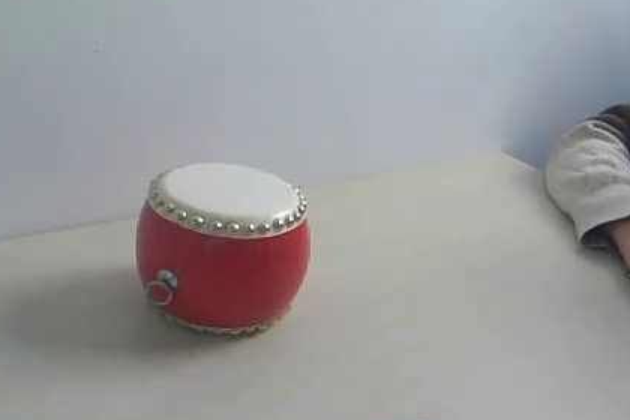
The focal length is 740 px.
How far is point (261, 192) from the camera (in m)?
0.58
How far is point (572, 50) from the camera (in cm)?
111.0
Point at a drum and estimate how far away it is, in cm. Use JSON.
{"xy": [222, 227], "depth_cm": 53.2}
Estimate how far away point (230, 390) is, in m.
0.54
